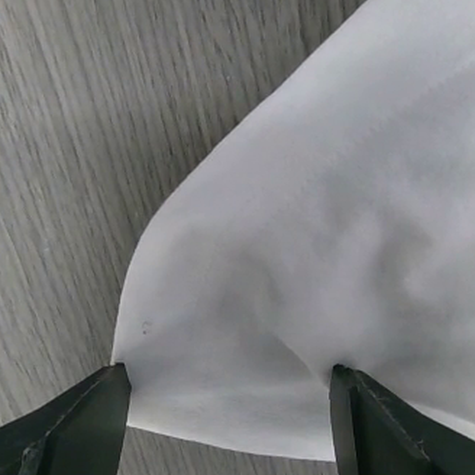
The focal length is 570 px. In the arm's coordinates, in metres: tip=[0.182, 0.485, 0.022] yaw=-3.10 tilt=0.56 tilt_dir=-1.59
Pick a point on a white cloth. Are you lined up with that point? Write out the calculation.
White cloth: at (454, 216)
Going straight down, the gripper lands at: (227, 379)
Error right in the picture ≈ 0.052 m
Error up in the picture ≈ 0.044 m
Picture right, in the arm's axes = (cos(yaw), sin(yaw)) = (cos(-3.10), sin(-3.10)) = (-0.999, -0.042)
Picture up, in the arm's axes = (-sin(yaw), cos(yaw)) = (0.042, -0.999)
Move = error right × picture right + error up × picture up = 0.052 × (-0.999, -0.042) + 0.044 × (0.042, -0.999) = (-0.050, -0.046) m
Target = tip + move = (0.182, 0.485) + (-0.050, -0.046) = (0.132, 0.439) m
Length of the move = √((-0.050)² + (-0.046)²) = 0.068 m
Lined up (within 0.02 m)? 0.068 ≥ 0.02, so no
